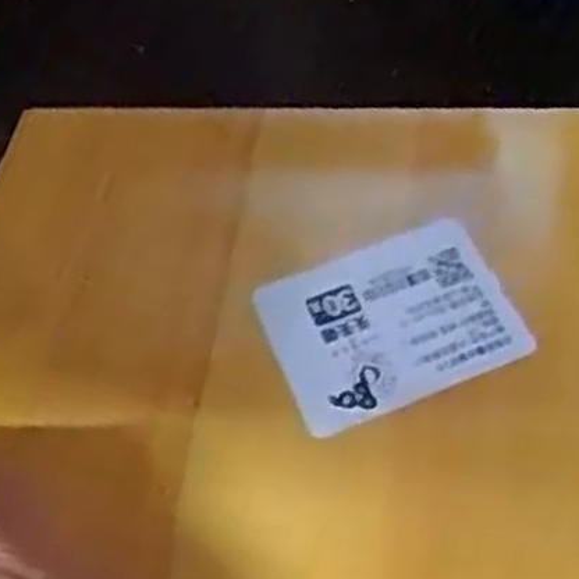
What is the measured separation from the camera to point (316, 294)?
0.28 metres

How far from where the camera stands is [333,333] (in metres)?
0.27

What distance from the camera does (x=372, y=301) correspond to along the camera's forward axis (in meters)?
0.28

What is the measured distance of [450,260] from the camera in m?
0.28

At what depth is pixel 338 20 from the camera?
451mm

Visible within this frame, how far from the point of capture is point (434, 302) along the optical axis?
272 mm

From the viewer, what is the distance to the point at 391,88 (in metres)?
0.46

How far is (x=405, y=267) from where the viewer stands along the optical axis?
28.2cm
